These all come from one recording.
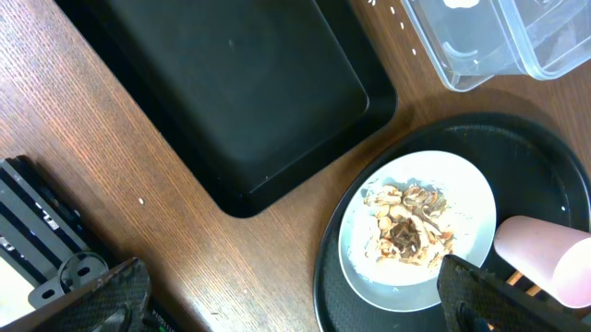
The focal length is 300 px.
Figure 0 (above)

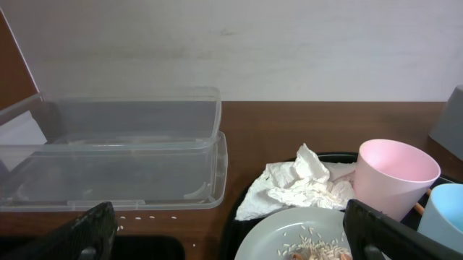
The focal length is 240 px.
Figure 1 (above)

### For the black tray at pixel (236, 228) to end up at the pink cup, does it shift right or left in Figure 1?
right

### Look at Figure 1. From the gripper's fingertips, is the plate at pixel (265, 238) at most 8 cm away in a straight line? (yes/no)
no

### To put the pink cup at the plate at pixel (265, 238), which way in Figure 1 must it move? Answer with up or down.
down

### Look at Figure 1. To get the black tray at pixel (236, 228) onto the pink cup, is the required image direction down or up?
up

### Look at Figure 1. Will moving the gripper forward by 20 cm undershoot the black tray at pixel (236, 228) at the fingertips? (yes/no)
no

